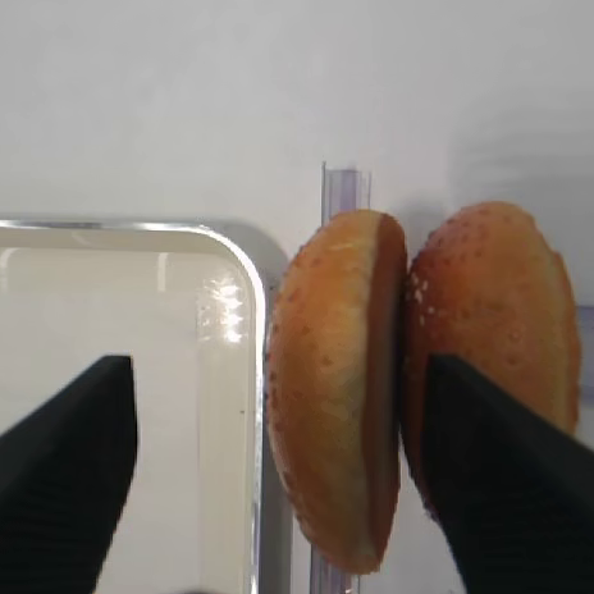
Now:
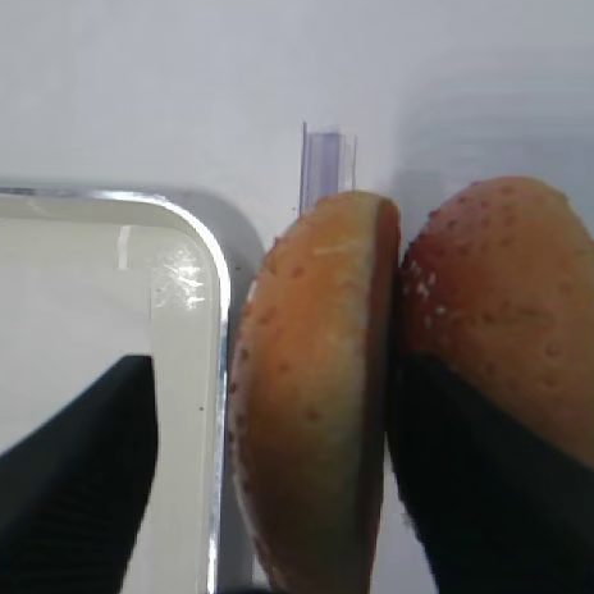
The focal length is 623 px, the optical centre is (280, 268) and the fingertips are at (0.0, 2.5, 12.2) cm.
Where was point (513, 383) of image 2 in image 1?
[486, 363]
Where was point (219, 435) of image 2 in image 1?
[258, 431]
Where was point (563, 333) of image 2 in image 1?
[522, 323]
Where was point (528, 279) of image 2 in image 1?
[495, 282]
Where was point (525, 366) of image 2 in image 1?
[494, 350]
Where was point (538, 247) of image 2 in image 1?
[504, 256]
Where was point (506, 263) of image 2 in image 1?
[478, 269]
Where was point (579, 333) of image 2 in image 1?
[534, 322]
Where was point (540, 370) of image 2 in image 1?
[505, 352]
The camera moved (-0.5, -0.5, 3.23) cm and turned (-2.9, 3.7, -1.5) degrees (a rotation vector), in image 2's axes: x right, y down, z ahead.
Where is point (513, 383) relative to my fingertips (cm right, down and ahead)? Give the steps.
Same point in image 1: (486, 363)
Lens distortion: small
Corrected for the turn = (486, 363) rotated by (2.9, -3.7, 1.5) degrees = (439, 334)
Disparity in x = 439 - 513 = -74 px
Pixels from centre = 439 - 280 = 159 px
Depth = (focal length * move right - pixels from centre * move ahead) / disparity = (623 * (-0.5) - 159 * 3.23) / (-74) = (-311.5 - 513.57) / (-74) = -825.07 / (-74) = 11.1 cm
Right of the camera = (x - centre x) * depth / focal length = (513 - 280) * 11.1 / 623 = 4.2 cm
Down from the camera = (y - centre y) * depth / focal length = (383 - 268) * 11.1 / 623 = 2.0 cm
From the fingertips = (right, down, depth) - fingertips = (4.2, 2.0, 11.1) - (0.0, 2.5, 12.2) = (4.2, -0.5, -1.1) cm
Between the fingers? maybe
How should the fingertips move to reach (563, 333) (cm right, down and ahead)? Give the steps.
Same point in image 1: (522, 323)
Lens distortion: small
Corrected for the turn = (522, 323) rotated by (2.9, -3.7, 1.5) degrees = (475, 296)
Disparity in x = 475 - 563 = -88 px
Pixels from centre = 475 - 280 = 195 px
Depth = (focal length * move right - pixels from centre * move ahead) / disparity = (623 * (-0.5) - 195 * 3.23) / (-88) = (-311.5 - 629.85) / (-88) = -941.35 / (-88) = 10.7 cm
Right of the camera = (x - centre x) * depth / focal length = (563 - 280) * 10.7 / 623 = 4.9 cm
Down from the camera = (y - centre y) * depth / focal length = (333 - 268) * 10.7 / 623 = 1.1 cm
From the fingertips = (right, down, depth) - fingertips = (4.9, 1.1, 10.7) - (0.0, 2.5, 12.2) = (4.9, -1.4, -1.5) cm
Between the fingers? no
